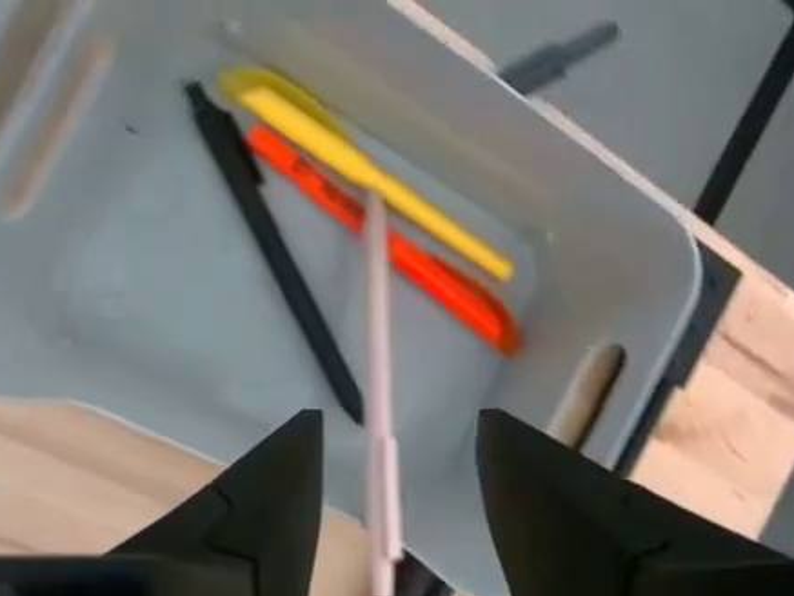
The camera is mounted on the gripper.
Which vertical line of a 3x3 composition grid lies farther from the black pen at column 277, row 255: left or right?
right
Which side of centre, left or right, is the only one the black pen at column 277, row 255 is absent from?
right
